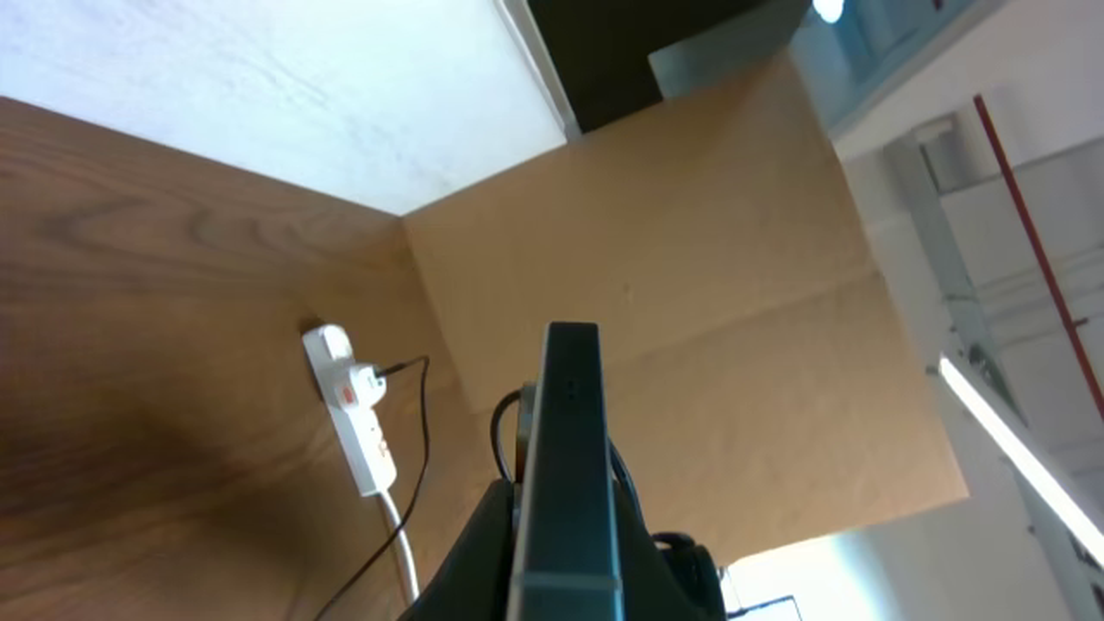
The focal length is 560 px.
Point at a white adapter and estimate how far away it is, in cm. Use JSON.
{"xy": [351, 387], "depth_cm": 63.3}
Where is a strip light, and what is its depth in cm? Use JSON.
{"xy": [984, 402], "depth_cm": 272.8}
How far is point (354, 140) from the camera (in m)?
0.70
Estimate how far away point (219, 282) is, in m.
0.56
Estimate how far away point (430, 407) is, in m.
0.92
